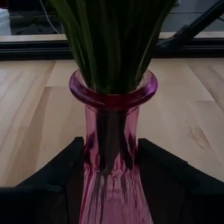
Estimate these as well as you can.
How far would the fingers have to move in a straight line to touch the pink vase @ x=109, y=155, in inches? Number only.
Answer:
0.6
